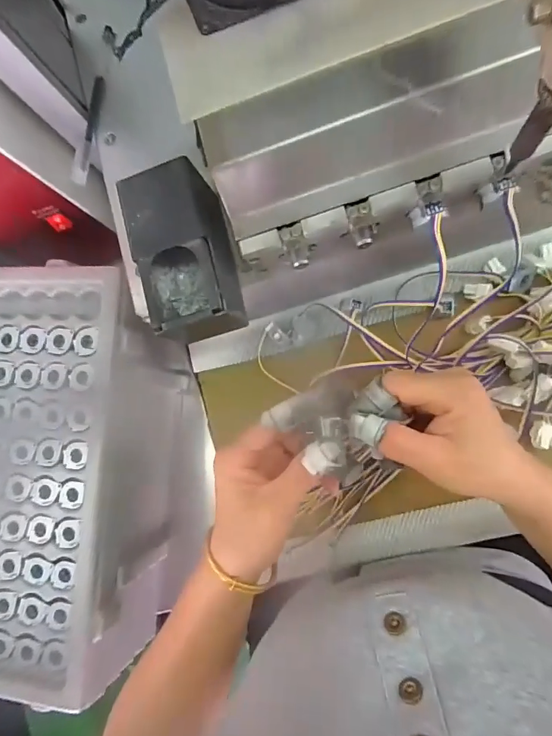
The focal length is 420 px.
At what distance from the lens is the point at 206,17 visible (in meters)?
0.25

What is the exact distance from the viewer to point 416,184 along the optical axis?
0.26m

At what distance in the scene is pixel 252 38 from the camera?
25.7 cm

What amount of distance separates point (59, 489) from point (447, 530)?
0.37 m

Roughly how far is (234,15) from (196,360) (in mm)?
281

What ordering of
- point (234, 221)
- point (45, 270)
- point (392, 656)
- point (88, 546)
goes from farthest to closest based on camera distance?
point (45, 270) → point (88, 546) → point (234, 221) → point (392, 656)

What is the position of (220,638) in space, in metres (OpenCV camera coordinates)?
(-0.039, 0.190, 0.294)

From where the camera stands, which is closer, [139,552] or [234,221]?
[234,221]

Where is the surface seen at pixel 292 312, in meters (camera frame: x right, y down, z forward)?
(0.017, -0.056, 0.426)

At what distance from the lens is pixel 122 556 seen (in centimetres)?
40.1

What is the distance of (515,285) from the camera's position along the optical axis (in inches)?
15.13

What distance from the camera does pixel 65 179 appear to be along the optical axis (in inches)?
15.27

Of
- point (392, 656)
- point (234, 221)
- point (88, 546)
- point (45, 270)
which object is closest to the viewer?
point (392, 656)

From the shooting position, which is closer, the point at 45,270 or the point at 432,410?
the point at 432,410

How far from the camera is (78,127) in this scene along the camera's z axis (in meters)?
0.37

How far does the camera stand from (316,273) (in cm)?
42.4

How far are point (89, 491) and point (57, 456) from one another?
0.163 feet

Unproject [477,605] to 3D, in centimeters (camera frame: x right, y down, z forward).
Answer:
(11.5, 13.6, 24.0)

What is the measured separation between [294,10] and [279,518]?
1.004 ft

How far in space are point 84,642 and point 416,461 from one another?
337mm

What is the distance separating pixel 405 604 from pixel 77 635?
0.29 metres

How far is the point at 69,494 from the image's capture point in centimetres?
39.2
